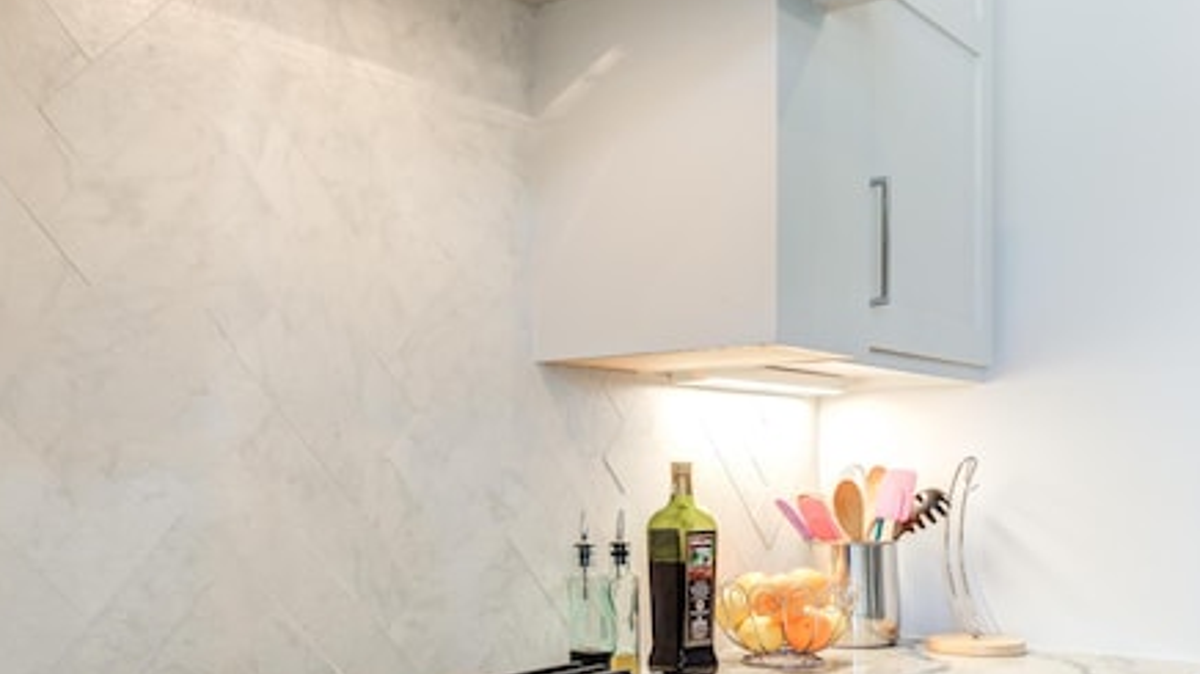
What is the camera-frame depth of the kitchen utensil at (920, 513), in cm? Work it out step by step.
Edges: (895, 534), (951, 503)
Real span across the line of sight ≈ 11.1 cm
Apparent span = √((951 - 895)² + (534 - 503)²) = 64 px
Focal length ≈ 1200 px
Distance from the camera = focal length × real span / apparent span = 1200 × 11.1 / 64 = 208.1 cm
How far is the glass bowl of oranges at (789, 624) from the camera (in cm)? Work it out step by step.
Edges: (719, 618), (846, 618)
Real span across the line of sight ≈ 19.1 cm
Apparent span = 846 - 719 = 127 px
Distance from the camera = focal length × real span / apparent span = 1200 × 19.1 / 127 = 180.5 cm
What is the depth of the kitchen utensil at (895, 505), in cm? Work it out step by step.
Edges: (897, 467), (886, 540)
Real span across the line of sight ≈ 12.6 cm
Apparent span = √((897 - 886)² + (540 - 467)²) = 74 px
Distance from the camera = focal length × real span / apparent span = 1200 × 12.6 / 74 = 204.3 cm
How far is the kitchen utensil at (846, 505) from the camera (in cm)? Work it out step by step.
Edges: (845, 477), (853, 541)
Real span across the line of sight ≈ 11.0 cm
Apparent span = √((853 - 845)² + (541 - 477)²) = 64 px
Distance from the camera = focal length × real span / apparent span = 1200 × 11.0 / 64 = 206.2 cm
